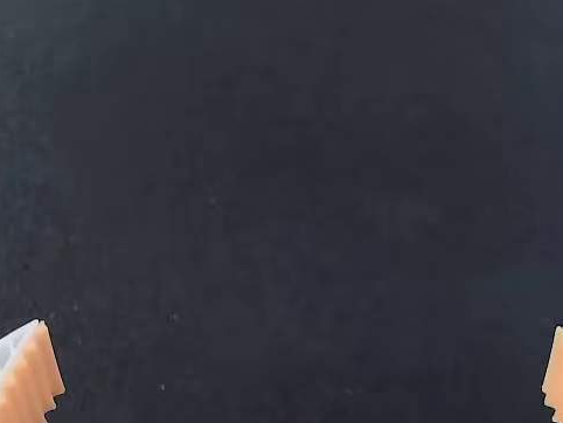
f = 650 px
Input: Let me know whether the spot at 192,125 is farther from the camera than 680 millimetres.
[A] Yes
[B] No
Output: [B] No
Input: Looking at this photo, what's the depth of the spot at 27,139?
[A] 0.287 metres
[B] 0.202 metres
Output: [A] 0.287 metres
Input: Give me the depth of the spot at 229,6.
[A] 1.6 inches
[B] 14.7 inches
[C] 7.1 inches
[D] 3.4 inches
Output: [B] 14.7 inches
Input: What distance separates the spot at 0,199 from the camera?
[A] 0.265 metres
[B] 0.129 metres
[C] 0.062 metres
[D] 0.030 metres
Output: [A] 0.265 metres
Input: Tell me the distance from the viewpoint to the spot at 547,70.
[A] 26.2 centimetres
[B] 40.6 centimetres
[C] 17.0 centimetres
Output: [B] 40.6 centimetres
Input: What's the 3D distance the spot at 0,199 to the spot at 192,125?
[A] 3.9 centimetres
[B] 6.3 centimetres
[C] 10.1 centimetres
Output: [C] 10.1 centimetres
